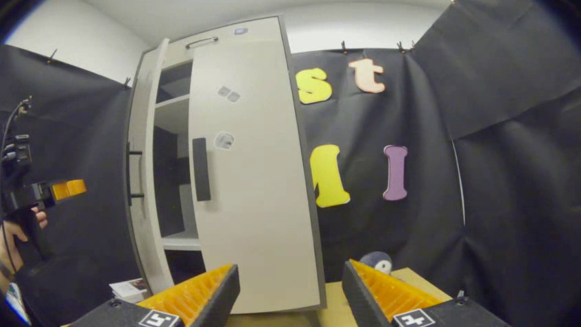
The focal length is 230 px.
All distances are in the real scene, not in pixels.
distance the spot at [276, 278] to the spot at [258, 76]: 55.7 cm
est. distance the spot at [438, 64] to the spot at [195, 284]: 128.8 cm
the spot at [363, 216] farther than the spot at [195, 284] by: 89.3 cm
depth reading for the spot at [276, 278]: 43.4 cm
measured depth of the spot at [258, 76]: 52.4 cm
